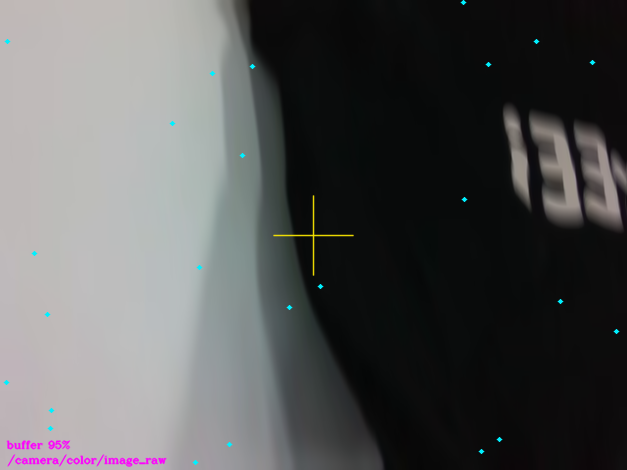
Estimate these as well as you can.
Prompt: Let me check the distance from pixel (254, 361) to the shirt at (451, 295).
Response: 9.1 cm.

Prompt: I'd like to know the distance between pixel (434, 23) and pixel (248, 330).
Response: 17.9 cm.

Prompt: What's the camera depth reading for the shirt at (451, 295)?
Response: 24.5 cm.

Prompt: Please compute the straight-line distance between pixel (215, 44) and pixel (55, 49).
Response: 5.7 cm.

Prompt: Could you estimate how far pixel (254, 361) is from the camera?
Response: 19.8 cm.

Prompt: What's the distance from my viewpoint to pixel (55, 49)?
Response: 18.3 cm.

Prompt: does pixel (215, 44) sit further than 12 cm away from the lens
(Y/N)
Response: Y.

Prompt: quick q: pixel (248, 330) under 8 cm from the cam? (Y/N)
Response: N.

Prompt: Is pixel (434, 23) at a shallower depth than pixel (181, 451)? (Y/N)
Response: N.

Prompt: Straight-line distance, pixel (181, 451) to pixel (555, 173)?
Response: 23.6 cm.

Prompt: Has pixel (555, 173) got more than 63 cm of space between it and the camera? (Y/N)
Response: N.

